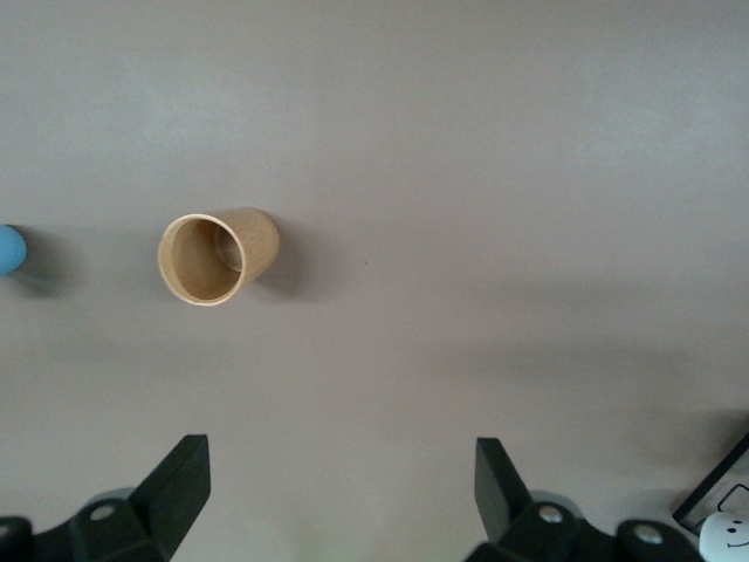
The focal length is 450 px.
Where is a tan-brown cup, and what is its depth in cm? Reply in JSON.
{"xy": [217, 252], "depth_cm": 47.9}
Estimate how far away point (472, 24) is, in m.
0.464
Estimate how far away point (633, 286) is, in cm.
51.9
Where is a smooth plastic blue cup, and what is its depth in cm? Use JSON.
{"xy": [12, 240], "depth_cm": 50.3}
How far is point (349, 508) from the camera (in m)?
0.595
